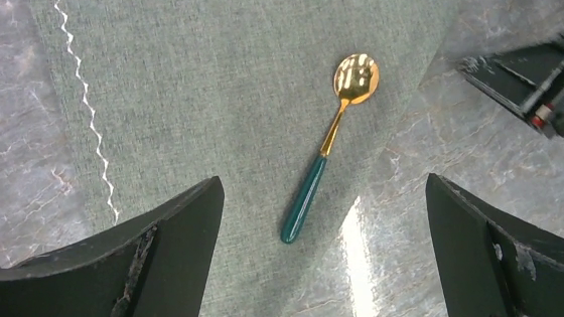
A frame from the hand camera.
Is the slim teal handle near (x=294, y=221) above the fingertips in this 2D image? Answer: No.
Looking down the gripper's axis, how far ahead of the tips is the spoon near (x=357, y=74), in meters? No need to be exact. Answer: Approximately 0.20m.
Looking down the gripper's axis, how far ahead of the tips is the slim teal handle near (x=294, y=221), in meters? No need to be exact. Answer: Approximately 0.09m.
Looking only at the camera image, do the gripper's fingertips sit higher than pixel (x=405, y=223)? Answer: Yes.
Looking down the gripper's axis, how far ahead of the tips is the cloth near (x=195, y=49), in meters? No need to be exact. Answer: Approximately 0.20m.
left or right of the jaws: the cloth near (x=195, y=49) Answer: Left.
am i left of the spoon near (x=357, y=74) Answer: Yes
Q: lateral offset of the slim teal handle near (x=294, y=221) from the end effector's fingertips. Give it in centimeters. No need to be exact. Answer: Close to 3cm to the left.
